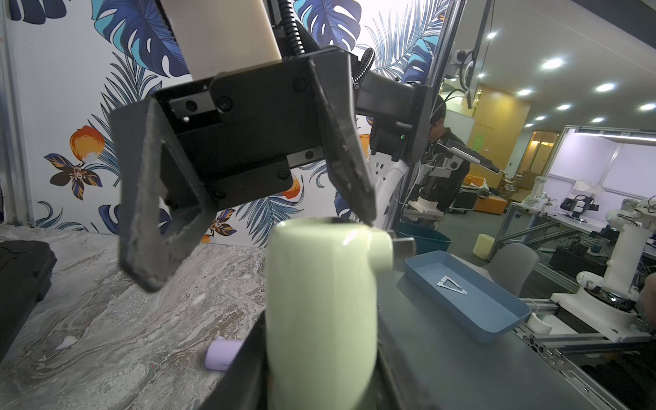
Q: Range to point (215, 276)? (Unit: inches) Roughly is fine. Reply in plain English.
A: Measured from the camera, point (215, 276) is 21 inches away.
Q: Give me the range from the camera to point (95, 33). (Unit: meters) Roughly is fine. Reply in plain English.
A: From the lens, point (95, 33) is about 0.52 meters away.
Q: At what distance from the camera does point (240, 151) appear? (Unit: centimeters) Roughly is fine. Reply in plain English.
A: The camera is separated from point (240, 151) by 13 centimeters.
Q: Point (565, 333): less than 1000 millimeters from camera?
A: yes
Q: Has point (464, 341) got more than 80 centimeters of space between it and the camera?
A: no
